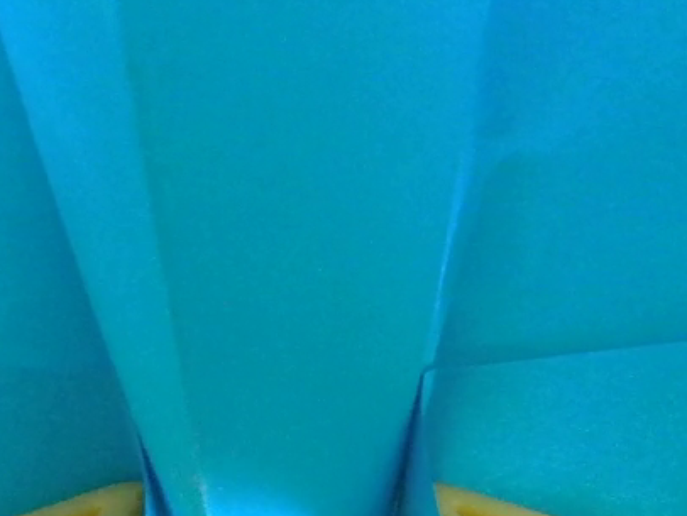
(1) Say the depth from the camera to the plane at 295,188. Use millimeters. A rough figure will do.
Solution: The plane at 295,188 has a depth from the camera of 61 millimeters.
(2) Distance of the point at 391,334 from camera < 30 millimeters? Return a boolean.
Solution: false
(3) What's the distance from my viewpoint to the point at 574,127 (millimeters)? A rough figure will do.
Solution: The point at 574,127 lies at roughly 72 millimeters from the camera.
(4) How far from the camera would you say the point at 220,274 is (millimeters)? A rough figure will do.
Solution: The point at 220,274 lies at roughly 62 millimeters from the camera.
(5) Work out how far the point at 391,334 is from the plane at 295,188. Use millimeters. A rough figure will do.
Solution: The estimated distance from the plane at 295,188 to the point at 391,334 is 22 millimeters.
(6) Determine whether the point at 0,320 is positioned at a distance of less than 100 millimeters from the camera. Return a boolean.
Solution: true
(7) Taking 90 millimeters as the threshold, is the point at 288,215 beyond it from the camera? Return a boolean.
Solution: false
